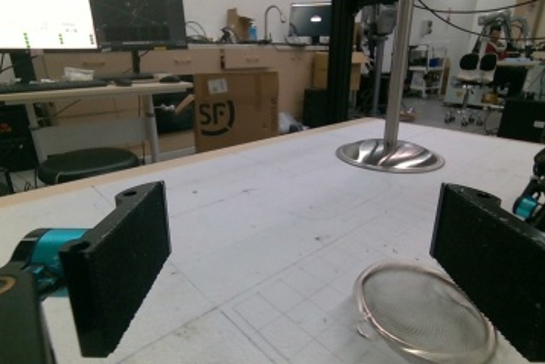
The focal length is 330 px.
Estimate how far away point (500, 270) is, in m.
0.07
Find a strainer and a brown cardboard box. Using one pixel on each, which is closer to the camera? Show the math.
Strainer: at (416, 308), depth ~ 19.3 cm
Brown cardboard box: at (235, 95), depth ~ 192.8 cm
Depths: 19.3 < 192.8
Answer: strainer
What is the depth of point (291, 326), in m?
0.18
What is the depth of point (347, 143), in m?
0.55
